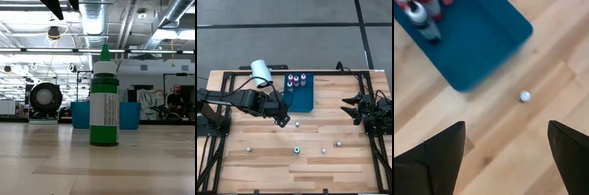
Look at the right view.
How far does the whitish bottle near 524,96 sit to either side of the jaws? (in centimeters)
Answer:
Right: 5.1 centimeters
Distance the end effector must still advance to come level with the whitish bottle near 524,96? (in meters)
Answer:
Roughly 0.220 meters
